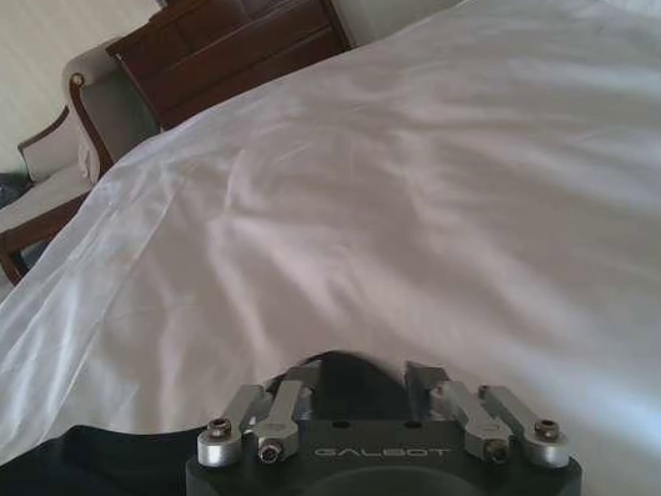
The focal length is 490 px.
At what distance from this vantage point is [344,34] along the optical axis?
2.477 metres

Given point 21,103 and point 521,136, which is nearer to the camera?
point 521,136

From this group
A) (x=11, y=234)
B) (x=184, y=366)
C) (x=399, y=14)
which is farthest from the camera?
(x=399, y=14)

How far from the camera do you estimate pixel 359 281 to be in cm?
39.7

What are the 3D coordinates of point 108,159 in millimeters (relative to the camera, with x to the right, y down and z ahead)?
(-1178, -469, 2629)

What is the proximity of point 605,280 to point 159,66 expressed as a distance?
2703 mm

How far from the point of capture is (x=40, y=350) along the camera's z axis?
59.3 cm

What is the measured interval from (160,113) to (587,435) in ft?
9.260

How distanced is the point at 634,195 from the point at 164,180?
775 millimetres

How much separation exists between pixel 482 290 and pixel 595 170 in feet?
0.474

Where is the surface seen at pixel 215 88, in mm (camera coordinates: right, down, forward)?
(-608, -845, 2632)

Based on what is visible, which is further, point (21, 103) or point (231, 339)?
point (21, 103)

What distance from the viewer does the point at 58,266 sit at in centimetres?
83.9

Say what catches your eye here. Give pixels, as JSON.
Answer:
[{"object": "shirt", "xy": [74, 492]}]

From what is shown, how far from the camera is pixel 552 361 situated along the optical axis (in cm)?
26.1

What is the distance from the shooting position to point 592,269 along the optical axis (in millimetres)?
295

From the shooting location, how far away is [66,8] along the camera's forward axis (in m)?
2.874

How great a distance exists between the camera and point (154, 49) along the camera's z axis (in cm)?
254.0
